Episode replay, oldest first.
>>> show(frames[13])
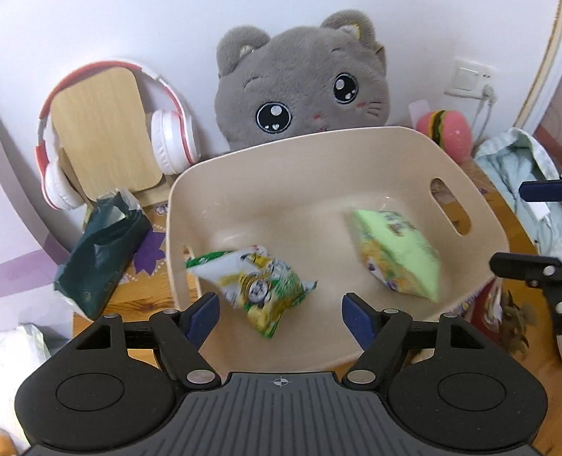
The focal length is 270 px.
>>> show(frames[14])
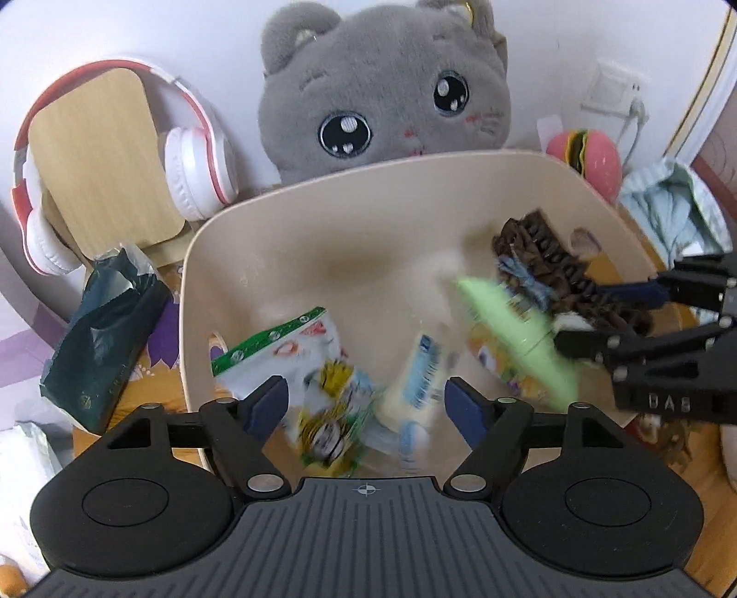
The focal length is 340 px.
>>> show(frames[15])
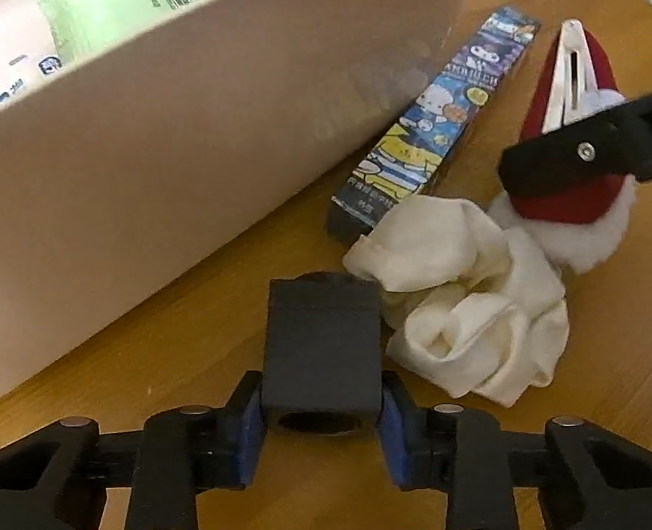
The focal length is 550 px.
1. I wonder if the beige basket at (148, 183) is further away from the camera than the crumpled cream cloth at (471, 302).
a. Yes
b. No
b. No
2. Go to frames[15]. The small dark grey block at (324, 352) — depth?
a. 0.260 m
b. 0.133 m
b. 0.133 m
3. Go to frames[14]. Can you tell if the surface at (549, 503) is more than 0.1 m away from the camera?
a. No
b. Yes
a. No
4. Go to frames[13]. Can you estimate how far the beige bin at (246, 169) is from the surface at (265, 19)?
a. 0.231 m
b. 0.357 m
a. 0.231 m
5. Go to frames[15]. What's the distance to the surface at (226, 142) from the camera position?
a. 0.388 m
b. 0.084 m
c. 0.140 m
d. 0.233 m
c. 0.140 m
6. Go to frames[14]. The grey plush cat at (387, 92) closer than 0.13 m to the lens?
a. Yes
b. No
b. No
